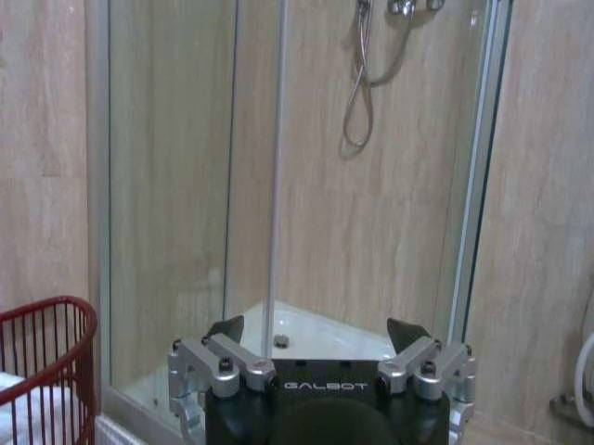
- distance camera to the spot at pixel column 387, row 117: 48.1 inches
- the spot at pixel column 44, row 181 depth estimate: 25.1 inches
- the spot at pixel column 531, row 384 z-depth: 42.1 inches
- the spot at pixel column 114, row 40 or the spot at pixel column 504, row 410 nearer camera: the spot at pixel column 114, row 40
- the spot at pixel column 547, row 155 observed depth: 40.5 inches
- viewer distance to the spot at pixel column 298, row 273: 55.1 inches
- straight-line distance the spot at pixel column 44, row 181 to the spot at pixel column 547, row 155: 56.7 inches
